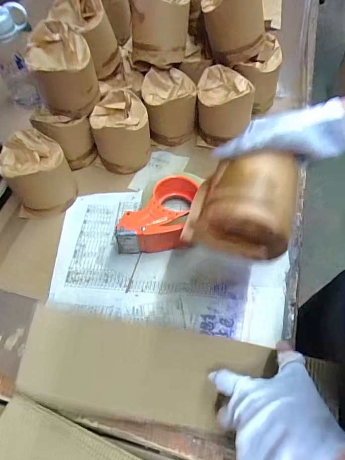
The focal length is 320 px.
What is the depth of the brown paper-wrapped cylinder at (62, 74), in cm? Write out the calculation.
Edge pixels: (47, 18), (74, 118)
Real size ≈ 17.5 cm
Size in the image = √((74 − 47)² + (118 − 18)²) = 104 px
Depth = focal length × real size ÷ size in the image = 320 × 17.5 ÷ 104 = 53.8 cm
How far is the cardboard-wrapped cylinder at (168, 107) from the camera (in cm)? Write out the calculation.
Edge pixels: (172, 68), (172, 146)
Real size ≈ 15.6 cm
Size in the image = 146 − 68 = 78 px
Depth = focal length × real size ÷ size in the image = 320 × 15.6 ÷ 78 = 64.0 cm
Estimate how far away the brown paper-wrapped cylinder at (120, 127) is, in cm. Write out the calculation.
Edge pixels: (120, 89), (120, 174)
Real size ≈ 16.2 cm
Size in the image = 174 − 89 = 85 px
Depth = focal length × real size ÷ size in the image = 320 × 16.2 ÷ 85 = 61.0 cm
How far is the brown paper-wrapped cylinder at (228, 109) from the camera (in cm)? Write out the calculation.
Edge pixels: (217, 64), (217, 145)
Real size ≈ 15.9 cm
Size in the image = 145 − 64 = 81 px
Depth = focal length × real size ÷ size in the image = 320 × 15.9 ÷ 81 = 62.8 cm
